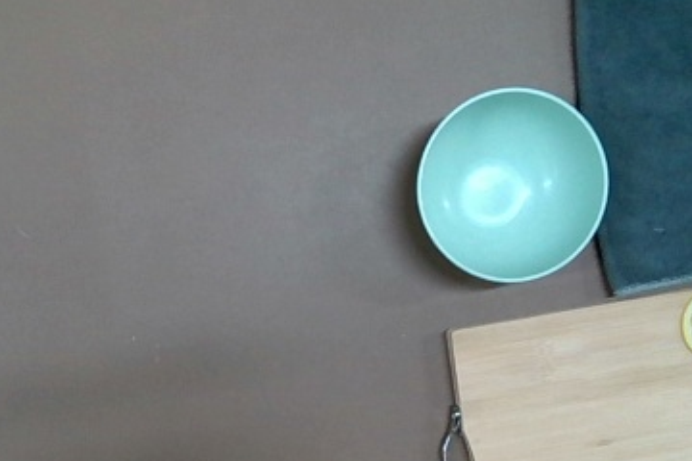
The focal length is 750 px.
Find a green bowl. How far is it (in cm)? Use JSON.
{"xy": [512, 181], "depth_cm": 55.7}
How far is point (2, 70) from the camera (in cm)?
55.8
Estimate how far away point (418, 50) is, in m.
0.557
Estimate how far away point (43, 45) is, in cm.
55.6
